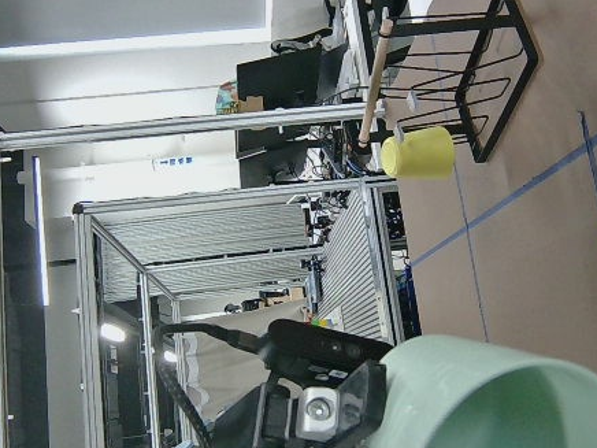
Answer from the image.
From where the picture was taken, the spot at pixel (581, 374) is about 20 centimetres away.
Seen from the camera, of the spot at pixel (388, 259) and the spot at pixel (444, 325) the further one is the spot at pixel (388, 259).
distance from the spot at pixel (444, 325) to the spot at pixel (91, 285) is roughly 120 centimetres
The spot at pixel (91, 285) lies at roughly 199 centimetres from the camera.
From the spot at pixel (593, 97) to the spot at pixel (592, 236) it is 15 centimetres.
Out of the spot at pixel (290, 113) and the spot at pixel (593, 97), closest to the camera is the spot at pixel (593, 97).
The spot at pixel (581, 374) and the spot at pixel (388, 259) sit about 193 centimetres from each other.
